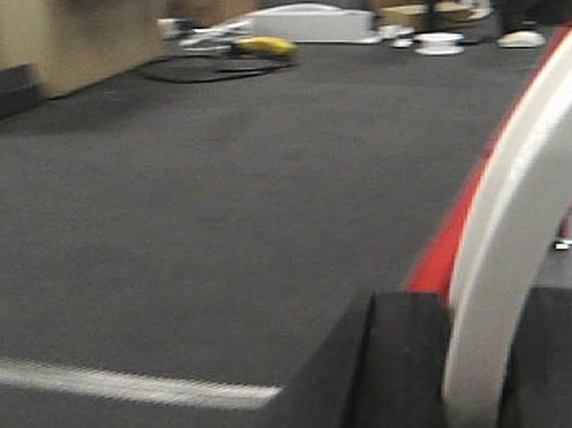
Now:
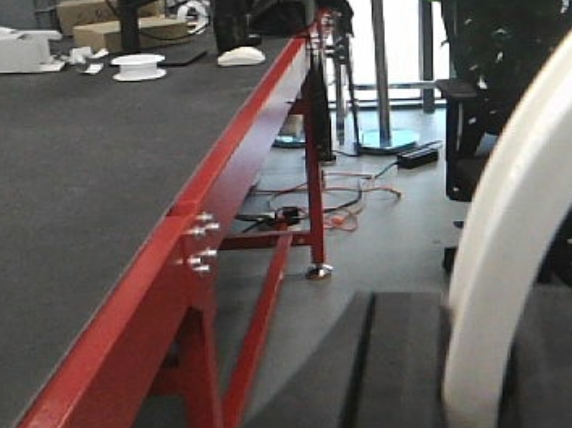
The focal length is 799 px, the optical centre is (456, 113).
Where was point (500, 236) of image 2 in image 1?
moved
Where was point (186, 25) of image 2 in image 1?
[470, 11]
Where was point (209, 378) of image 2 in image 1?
hidden
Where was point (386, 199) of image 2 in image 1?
out of view
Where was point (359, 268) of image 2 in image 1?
out of view
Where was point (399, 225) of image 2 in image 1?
out of view
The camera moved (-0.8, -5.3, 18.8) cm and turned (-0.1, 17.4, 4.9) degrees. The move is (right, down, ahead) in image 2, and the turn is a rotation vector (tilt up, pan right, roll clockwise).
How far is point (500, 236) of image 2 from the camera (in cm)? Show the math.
Match in image 1: it moved, so can't triangulate
Estimated depth ≈ 8.2 cm
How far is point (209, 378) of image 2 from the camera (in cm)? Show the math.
Match in image 1: hidden, so can't triangulate
Estimated depth ≈ 102.8 cm
